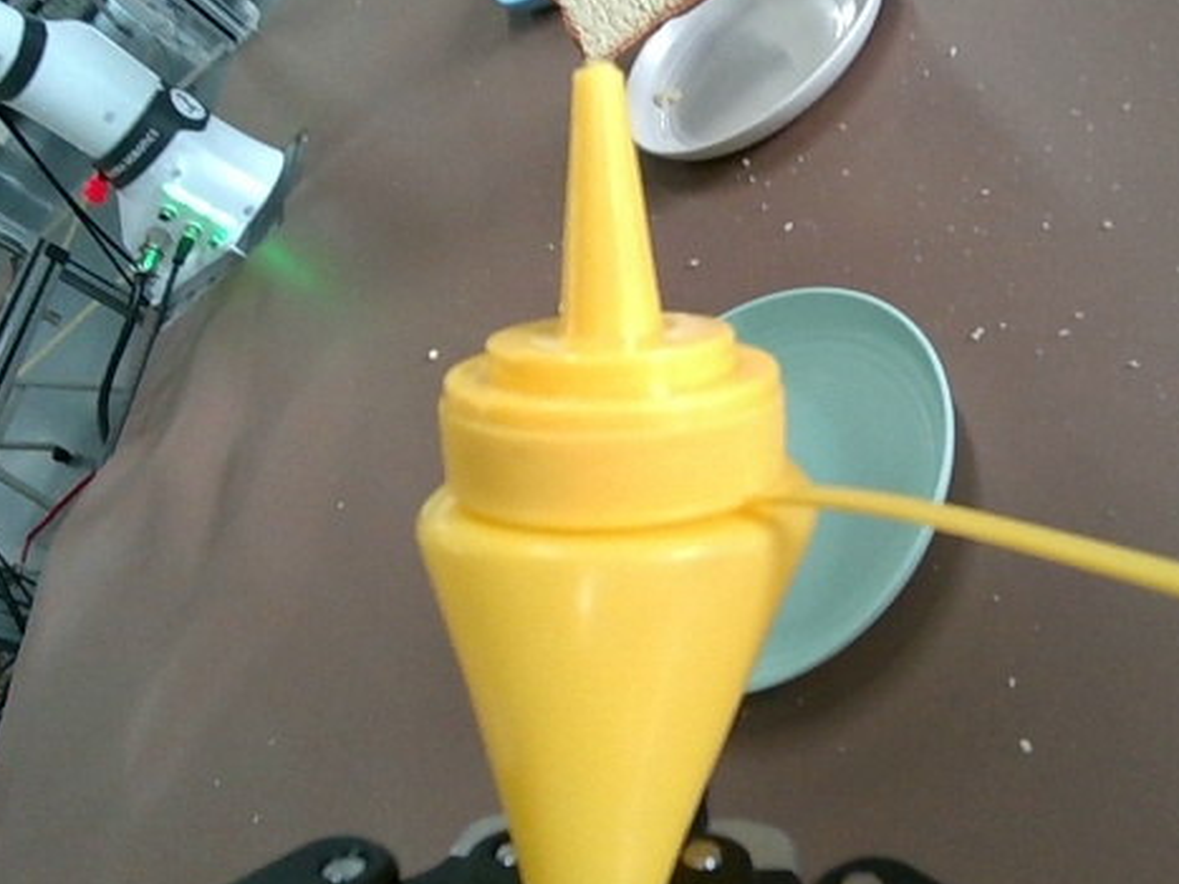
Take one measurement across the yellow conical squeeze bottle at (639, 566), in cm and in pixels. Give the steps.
True size: about 4.0 cm
Opposite edges: (434, 494), (773, 613)
Apparent size = sqrt((773 - 434)^2 + (613 - 494)^2) = 359 px
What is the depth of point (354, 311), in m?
0.818
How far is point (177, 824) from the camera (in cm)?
59.7
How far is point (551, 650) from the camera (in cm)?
9.7
